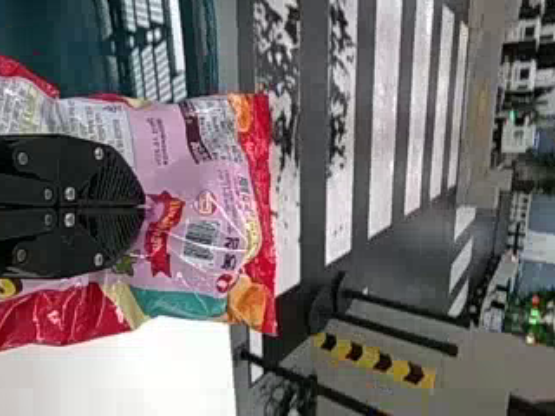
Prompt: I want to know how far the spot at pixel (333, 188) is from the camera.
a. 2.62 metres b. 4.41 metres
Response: a. 2.62 metres

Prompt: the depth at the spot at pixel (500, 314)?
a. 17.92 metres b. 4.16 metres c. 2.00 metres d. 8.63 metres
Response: d. 8.63 metres

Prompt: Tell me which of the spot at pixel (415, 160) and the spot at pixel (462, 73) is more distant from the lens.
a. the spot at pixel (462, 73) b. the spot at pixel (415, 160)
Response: a. the spot at pixel (462, 73)

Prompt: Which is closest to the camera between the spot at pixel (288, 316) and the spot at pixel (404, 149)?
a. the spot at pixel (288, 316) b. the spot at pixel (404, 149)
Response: a. the spot at pixel (288, 316)

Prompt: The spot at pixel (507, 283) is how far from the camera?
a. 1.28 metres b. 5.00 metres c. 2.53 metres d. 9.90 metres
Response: d. 9.90 metres

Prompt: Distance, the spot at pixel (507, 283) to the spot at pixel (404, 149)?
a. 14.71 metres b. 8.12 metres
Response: b. 8.12 metres

